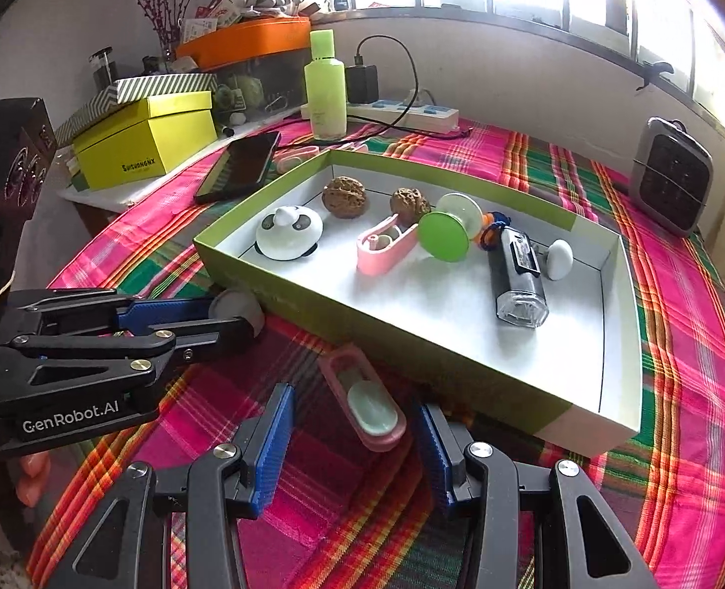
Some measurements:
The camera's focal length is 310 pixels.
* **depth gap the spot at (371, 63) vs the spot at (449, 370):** 38.9 centimetres
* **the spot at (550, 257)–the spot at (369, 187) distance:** 15.2 centimetres
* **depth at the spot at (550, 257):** 16.1 centimetres
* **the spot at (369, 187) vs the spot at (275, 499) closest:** the spot at (275, 499)
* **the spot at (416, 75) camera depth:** 47.5 centimetres
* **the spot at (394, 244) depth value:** 17.2 centimetres
